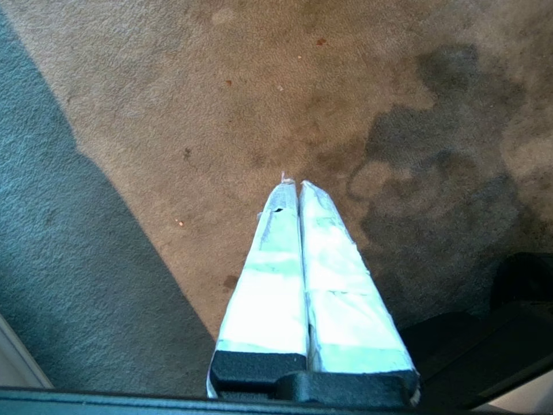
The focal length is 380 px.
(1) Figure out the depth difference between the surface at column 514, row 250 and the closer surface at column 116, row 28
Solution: 6.8cm
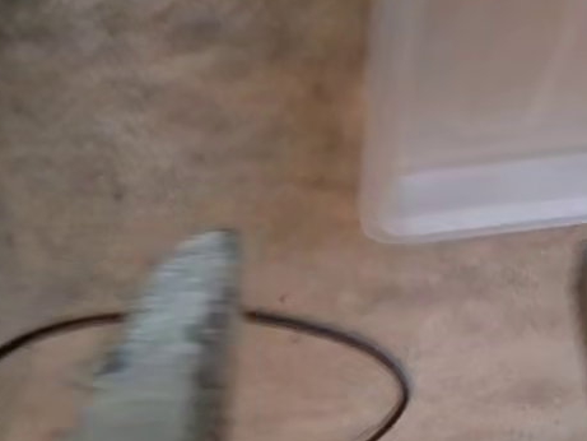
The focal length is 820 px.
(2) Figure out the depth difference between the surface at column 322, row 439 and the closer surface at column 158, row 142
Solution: 33.5cm
